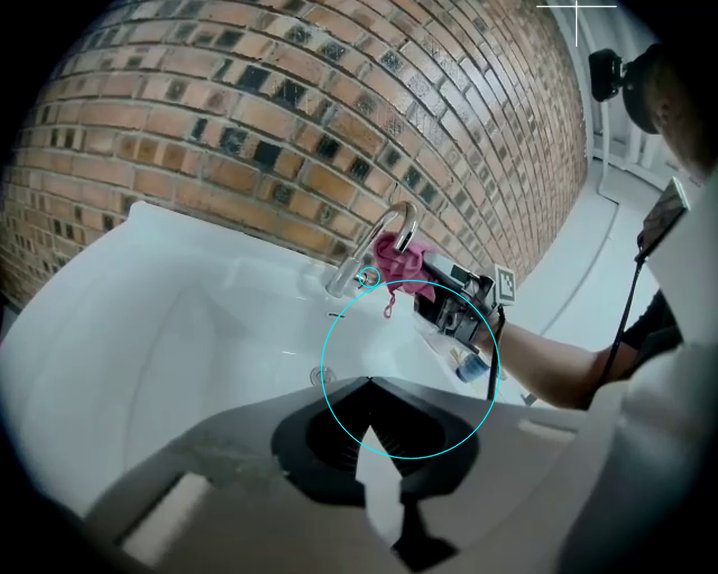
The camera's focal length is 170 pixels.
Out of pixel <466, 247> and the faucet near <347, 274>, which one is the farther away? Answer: Pixel <466, 247>.
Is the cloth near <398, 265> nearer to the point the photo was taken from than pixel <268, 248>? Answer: Yes.
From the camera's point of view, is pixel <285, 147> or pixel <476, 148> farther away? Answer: Pixel <476, 148>.
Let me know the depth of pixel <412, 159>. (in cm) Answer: Around 32.8cm.
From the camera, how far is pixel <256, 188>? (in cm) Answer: Around 27.2cm.
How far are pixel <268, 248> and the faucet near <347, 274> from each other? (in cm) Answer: Around 18.8cm.
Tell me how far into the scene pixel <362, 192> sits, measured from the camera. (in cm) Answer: Around 34.9cm.
